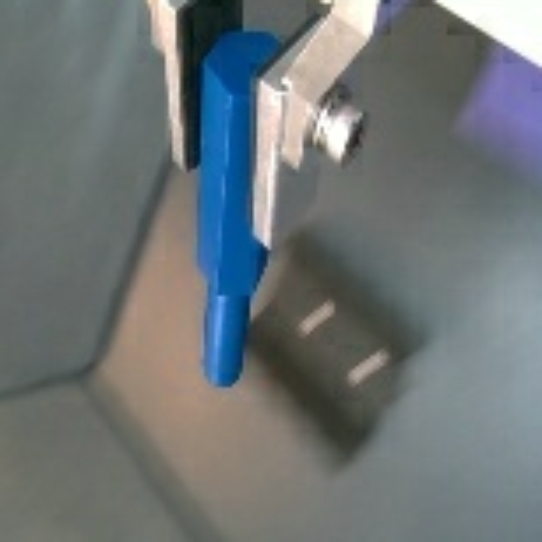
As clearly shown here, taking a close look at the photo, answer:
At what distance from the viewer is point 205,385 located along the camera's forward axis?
1.686 ft

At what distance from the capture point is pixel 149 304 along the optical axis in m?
0.546

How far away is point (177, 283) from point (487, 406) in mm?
281

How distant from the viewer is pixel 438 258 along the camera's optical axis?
0.414 meters

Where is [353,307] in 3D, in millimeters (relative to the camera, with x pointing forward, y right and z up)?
(438, 63, -22)

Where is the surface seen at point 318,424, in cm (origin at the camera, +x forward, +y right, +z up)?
(42.1, 3.5, -8.7)

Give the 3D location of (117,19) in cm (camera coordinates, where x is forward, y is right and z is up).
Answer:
(47.9, -13.6, 16.8)

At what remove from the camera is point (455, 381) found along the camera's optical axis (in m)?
0.408

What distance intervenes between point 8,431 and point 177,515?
19.8 centimetres

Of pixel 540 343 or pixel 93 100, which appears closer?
pixel 540 343

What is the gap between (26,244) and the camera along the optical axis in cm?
52.5

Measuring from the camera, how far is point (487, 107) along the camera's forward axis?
34.7cm

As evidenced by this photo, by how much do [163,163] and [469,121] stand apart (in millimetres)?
273

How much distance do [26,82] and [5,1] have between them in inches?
2.10

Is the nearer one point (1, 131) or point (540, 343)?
point (540, 343)

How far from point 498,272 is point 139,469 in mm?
353

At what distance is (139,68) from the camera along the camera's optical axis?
495mm

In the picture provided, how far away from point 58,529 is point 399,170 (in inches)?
15.63

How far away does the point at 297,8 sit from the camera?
46.4cm

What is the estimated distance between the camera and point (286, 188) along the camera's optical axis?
0.408ft

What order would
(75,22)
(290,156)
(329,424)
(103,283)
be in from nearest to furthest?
(290,156)
(329,424)
(75,22)
(103,283)

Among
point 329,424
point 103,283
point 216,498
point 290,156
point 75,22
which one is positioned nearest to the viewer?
point 290,156
